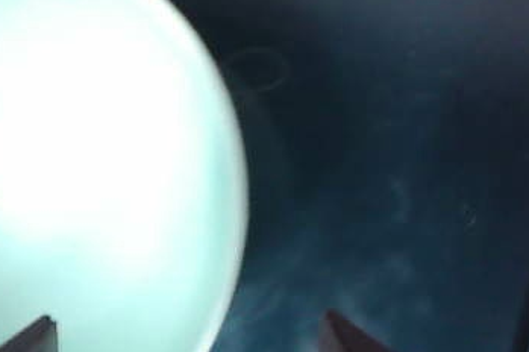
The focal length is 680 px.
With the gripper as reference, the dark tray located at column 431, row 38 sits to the right.
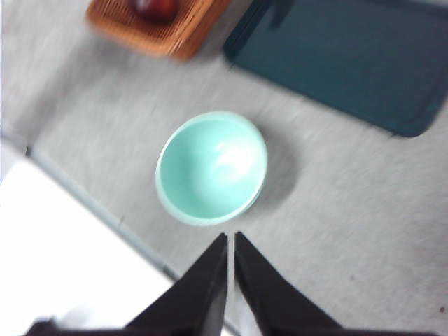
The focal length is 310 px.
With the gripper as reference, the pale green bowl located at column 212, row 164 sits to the left.
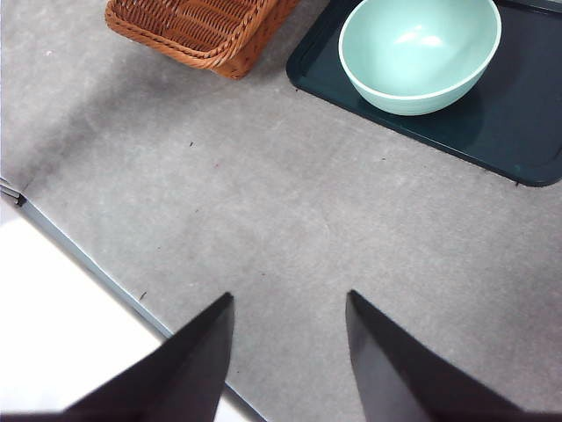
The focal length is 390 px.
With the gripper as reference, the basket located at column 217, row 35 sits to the left.
